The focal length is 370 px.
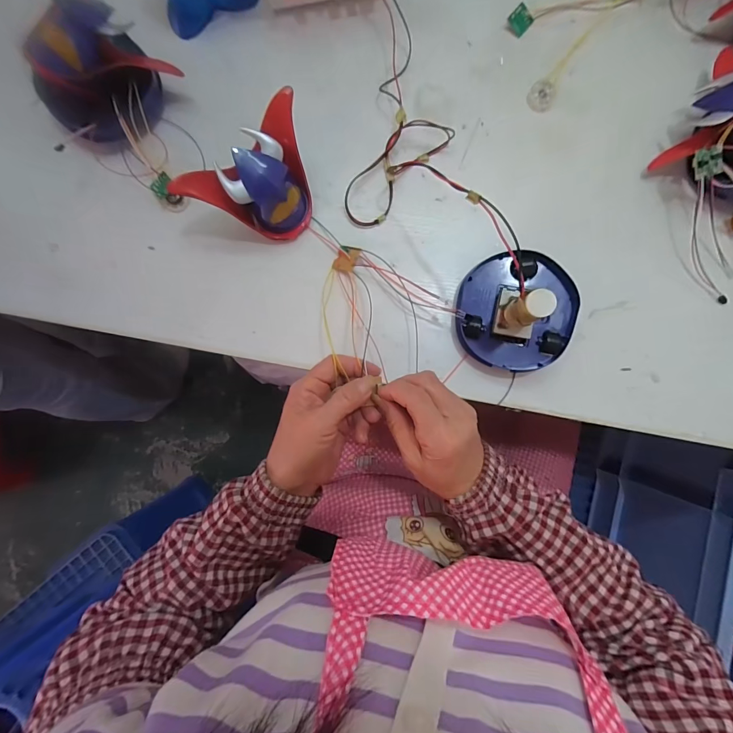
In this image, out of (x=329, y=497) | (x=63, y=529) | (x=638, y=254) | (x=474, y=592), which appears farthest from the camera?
(x=63, y=529)

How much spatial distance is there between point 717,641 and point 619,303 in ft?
1.36

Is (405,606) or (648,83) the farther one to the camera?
(648,83)

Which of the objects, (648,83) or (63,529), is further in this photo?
(63,529)

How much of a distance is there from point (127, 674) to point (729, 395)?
550 mm

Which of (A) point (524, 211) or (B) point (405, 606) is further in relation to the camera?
(A) point (524, 211)

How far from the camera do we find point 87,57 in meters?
0.32

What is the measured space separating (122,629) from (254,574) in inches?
3.80

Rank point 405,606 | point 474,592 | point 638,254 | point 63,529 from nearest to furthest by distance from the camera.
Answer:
1. point 405,606
2. point 474,592
3. point 638,254
4. point 63,529

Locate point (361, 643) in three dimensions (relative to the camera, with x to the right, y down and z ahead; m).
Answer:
(-0.002, 0.156, 0.212)

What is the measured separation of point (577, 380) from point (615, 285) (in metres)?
0.10

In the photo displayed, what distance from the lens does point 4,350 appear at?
491 millimetres

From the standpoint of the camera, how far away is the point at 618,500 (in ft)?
2.09

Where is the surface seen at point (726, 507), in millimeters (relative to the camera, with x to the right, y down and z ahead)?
(438, 170, 443)

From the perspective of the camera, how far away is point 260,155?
0.31 metres

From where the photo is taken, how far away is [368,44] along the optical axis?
0.37 metres

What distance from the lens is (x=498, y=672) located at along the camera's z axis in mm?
221

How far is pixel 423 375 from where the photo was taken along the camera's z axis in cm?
29.0

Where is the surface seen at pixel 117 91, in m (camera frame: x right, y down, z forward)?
(-0.232, -0.258, 0.337)

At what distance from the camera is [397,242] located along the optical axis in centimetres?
36.2

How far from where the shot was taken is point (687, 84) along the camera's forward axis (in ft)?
1.17

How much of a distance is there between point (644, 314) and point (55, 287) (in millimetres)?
575

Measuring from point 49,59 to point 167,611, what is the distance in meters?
0.47
